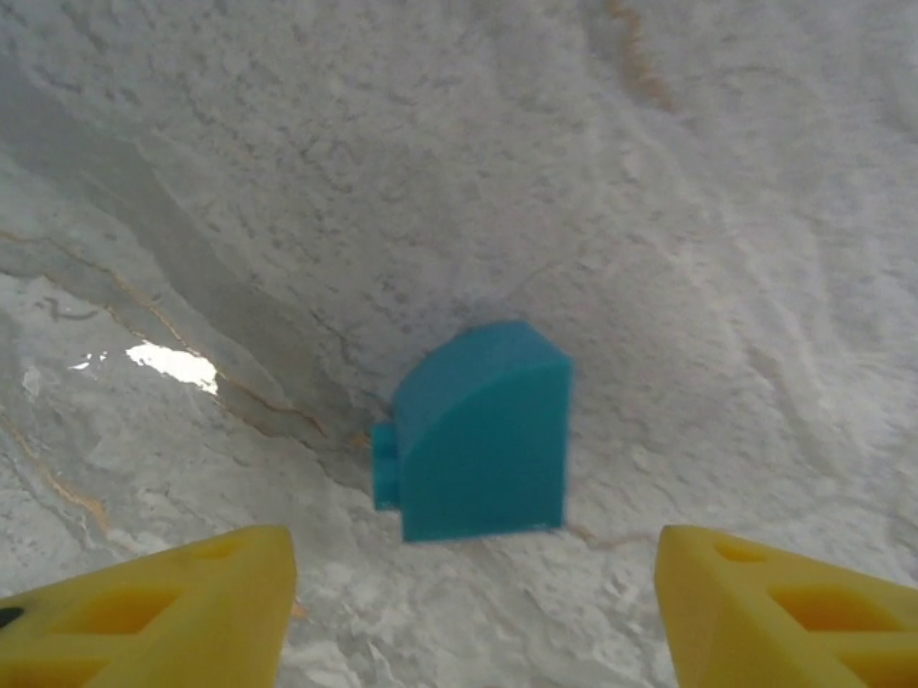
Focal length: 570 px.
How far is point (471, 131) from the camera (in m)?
0.11
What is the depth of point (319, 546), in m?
0.13
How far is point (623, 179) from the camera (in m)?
0.12
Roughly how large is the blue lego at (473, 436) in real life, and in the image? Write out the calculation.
Actual span ≈ 4.1 cm
Opposite edges: (469, 331), (478, 536)
Span in pixels = √((478 - 469)² + (536 - 331)²) = 205 px
